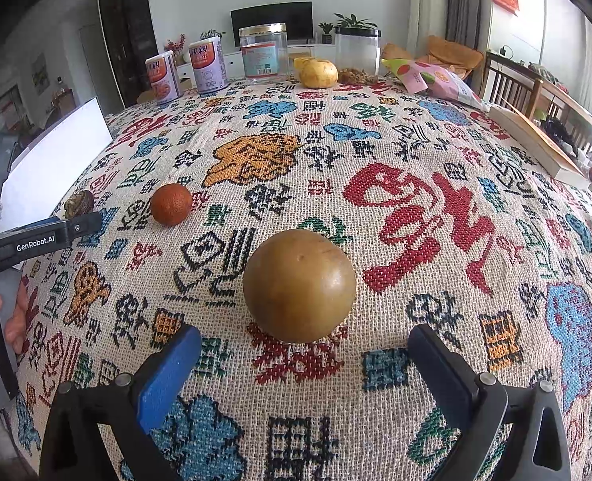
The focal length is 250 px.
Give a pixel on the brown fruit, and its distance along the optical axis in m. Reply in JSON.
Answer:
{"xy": [300, 286], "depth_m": 0.085}

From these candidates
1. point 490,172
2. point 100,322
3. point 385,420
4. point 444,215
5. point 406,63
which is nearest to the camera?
point 385,420

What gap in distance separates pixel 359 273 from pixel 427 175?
12.3 cm

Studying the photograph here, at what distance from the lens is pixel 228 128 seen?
272mm

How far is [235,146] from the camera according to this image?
0.233 meters

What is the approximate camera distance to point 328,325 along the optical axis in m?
0.090

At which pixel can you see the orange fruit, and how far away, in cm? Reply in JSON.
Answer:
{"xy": [171, 204], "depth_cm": 15.1}

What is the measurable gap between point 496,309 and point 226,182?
0.216m

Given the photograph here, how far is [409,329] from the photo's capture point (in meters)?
0.108

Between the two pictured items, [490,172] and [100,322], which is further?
[490,172]

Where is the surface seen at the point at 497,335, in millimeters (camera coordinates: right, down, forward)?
(113, 52, 96)

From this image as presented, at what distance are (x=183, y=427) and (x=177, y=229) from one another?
0.131 meters

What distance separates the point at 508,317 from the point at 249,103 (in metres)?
0.391

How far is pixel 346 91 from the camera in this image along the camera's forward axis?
1.141 ft

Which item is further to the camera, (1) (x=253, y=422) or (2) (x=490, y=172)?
(2) (x=490, y=172)

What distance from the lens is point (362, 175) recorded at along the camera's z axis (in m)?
0.189

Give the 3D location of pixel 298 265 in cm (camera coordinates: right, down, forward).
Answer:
(0.1, 0.9, 8.7)

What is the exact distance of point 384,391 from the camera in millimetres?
90

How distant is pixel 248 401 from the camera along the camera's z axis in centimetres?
9.1
